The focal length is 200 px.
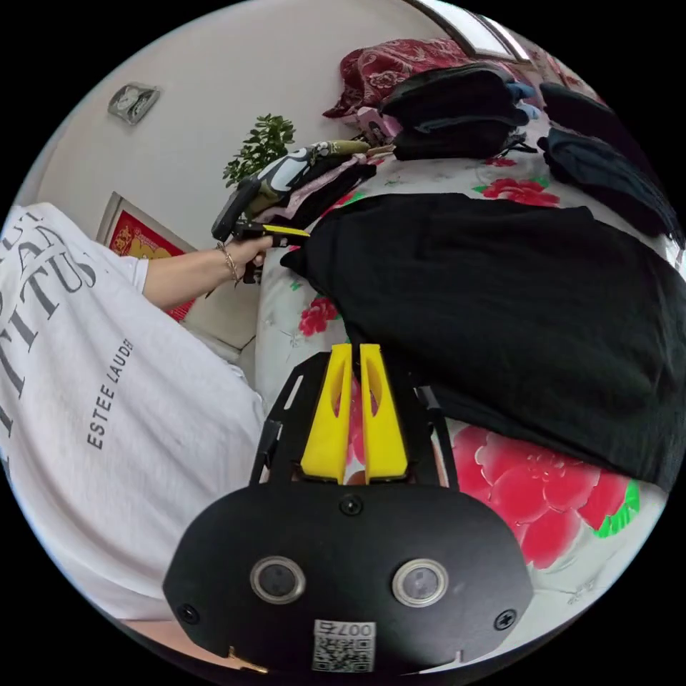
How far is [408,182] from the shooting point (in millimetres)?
348

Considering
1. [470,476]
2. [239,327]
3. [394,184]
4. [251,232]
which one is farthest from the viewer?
[239,327]

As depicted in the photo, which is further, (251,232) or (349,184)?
(349,184)

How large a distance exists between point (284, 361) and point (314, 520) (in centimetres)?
26.6

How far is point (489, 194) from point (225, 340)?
86.56 inches

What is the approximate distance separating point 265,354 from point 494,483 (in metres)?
0.347

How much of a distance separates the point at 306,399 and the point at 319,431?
0.058 feet

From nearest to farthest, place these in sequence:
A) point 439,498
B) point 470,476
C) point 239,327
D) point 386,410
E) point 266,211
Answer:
point 439,498, point 386,410, point 470,476, point 266,211, point 239,327

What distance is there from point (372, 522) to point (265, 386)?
28.5cm

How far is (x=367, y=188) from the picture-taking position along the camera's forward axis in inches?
17.35

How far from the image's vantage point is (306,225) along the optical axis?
20.38 inches

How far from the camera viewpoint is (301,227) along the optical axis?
519mm

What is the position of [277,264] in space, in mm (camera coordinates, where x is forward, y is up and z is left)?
(500, 233, 181)

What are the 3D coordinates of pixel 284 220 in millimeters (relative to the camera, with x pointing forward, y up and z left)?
(498, 377, 173)

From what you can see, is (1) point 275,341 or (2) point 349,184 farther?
(2) point 349,184

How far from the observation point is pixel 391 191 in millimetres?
366

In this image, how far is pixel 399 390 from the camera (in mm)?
87

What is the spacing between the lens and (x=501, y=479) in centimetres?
10.2

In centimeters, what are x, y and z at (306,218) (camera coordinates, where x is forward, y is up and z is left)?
(50.3, 38.2, 10.8)

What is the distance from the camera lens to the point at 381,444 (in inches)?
2.60

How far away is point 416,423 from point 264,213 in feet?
2.188

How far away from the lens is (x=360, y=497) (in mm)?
46
